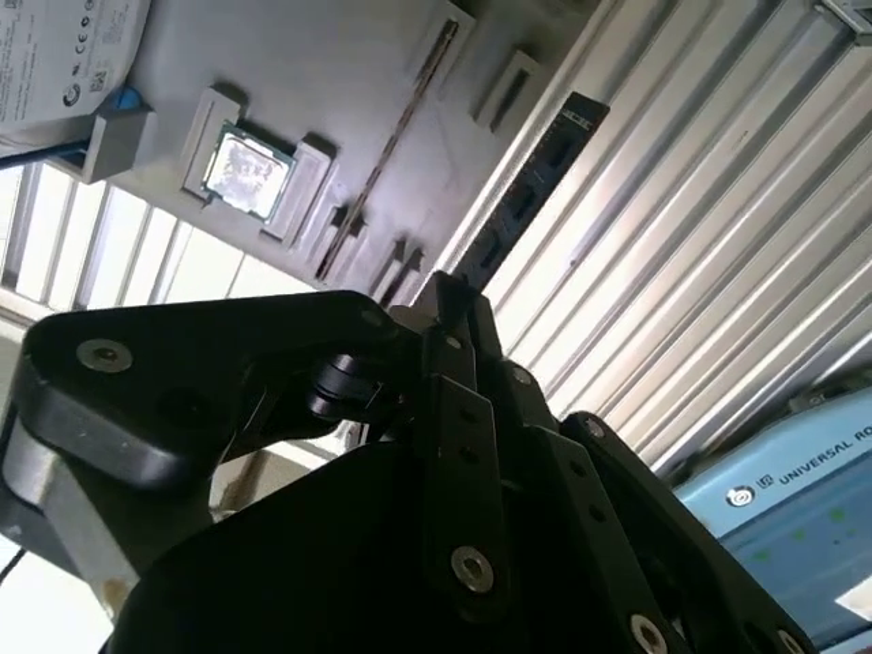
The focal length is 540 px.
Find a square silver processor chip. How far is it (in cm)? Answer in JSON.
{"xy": [250, 173], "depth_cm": 26.1}
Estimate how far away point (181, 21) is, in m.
0.240
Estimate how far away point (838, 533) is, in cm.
35.5
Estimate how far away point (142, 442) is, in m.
0.064
